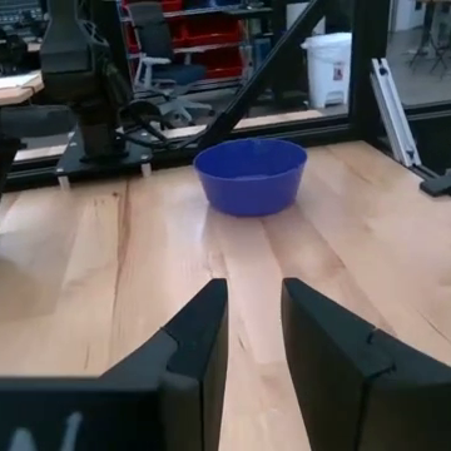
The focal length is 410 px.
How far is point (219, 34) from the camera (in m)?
3.619
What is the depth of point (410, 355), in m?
0.065
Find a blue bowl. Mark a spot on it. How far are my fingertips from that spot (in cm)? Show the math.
Where the fingertips would meet: at (257, 300), depth ≈ 11.0 cm
Blue bowl: at (248, 168), depth ≈ 47.9 cm
Ahead = object depth − fingertip depth = 47.9 − 11.0 = 36.9 cm
Right of the fingertips ≈ 2.4 cm
Down from the fingertips ≈ -9.1 cm
Total distance = √(ahead² + right² + down²) = √(36.9² + 2.4² + (-9.1)²) = 38.1 cm
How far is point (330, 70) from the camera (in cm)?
355.2
